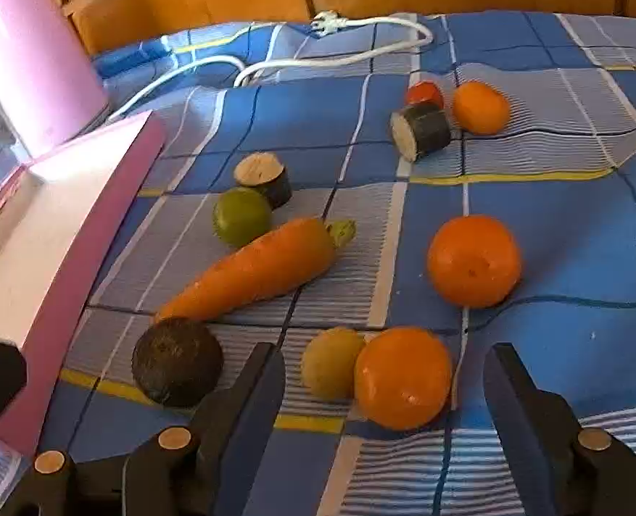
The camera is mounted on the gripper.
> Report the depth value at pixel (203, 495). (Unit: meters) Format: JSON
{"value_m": 0.068}
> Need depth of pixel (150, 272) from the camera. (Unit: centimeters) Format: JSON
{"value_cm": 25.8}
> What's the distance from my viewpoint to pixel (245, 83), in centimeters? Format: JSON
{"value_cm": 40.8}
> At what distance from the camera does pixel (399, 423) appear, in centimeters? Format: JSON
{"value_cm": 14.3}
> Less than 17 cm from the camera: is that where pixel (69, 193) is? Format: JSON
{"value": false}
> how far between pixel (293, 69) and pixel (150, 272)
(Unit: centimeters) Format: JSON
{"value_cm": 24.0}
